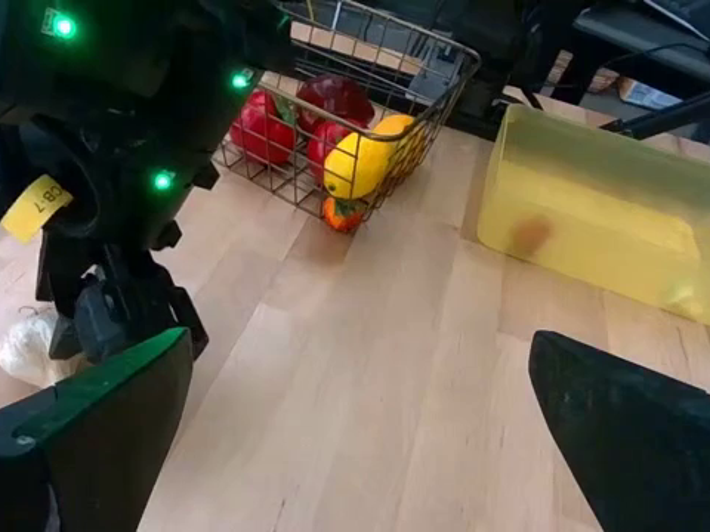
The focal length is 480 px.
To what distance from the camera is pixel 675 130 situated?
0.742 metres

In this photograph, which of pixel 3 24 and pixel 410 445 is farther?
pixel 410 445

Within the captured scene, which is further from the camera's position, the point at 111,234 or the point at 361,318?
the point at 361,318

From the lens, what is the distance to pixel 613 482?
0.084 meters

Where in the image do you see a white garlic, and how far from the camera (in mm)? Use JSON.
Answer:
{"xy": [28, 348], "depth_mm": 264}

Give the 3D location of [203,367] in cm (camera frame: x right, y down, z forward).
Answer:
(-10.5, 7.0, 32.2)

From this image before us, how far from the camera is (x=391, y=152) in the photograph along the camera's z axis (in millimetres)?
388

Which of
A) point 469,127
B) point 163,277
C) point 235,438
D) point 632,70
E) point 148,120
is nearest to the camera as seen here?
point 148,120

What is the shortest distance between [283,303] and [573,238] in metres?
0.260

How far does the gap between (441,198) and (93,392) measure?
0.460 m

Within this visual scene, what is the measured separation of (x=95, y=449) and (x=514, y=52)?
0.572m

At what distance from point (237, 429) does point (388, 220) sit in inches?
9.67

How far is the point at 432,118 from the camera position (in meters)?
0.429

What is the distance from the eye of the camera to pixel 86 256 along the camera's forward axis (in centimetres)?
22.6

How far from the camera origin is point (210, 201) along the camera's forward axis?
432 millimetres

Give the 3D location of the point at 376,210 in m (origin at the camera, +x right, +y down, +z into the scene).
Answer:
(0.020, -0.054, 0.470)

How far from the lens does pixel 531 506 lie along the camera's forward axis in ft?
1.004

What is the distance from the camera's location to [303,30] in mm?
695
